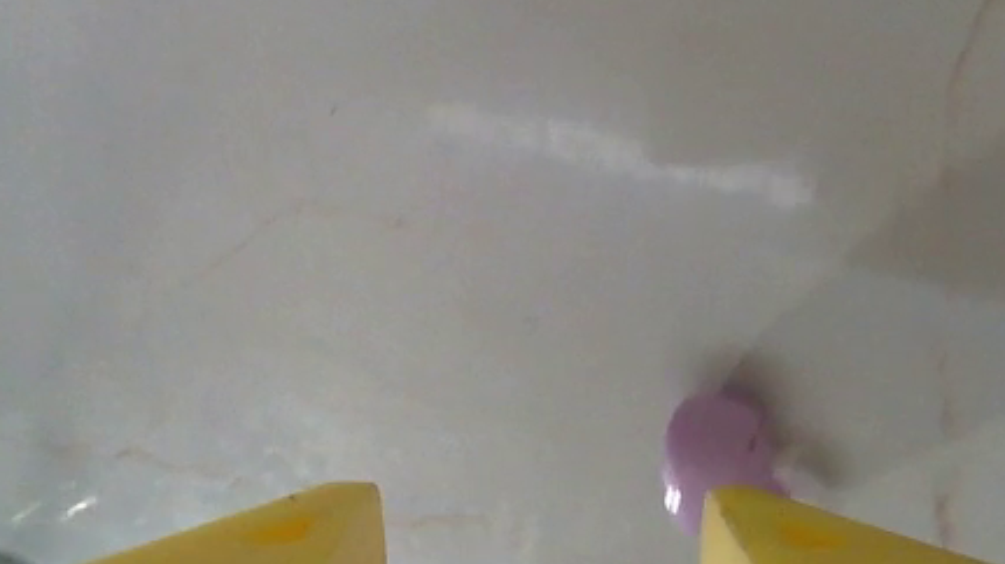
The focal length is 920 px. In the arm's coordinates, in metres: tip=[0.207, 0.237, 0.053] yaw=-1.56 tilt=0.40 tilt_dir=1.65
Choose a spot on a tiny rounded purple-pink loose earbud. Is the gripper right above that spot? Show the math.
Tiny rounded purple-pink loose earbud: at (721, 443)
Where the gripper would land: (657, 315)
Gap right in the picture: about 0.012 m
Gap up in the picture: about -0.014 m
Picture right, in the arm's axes = (cos(yaw), sin(yaw)) = (cos(-1.56), sin(-1.56)) = (0.011, -1.000)
Picture up, in the arm's axes = (-sin(yaw), cos(yaw)) = (1.000, 0.011)
Move = gap right * picture right + gap up * picture up = 0.012 * (0.011, -1.000) + (-0.014) * (1.000, 0.011) = (-0.014, -0.012) m
Goal = tip + move = (0.207, 0.237) + (-0.014, -0.012) = (0.193, 0.225) m
Length of the move = sqrt((-0.014)^2 + (-0.012)^2) = 0.018 m
Lined up (within 0.02 m)? 0.018 < 0.02, so yes
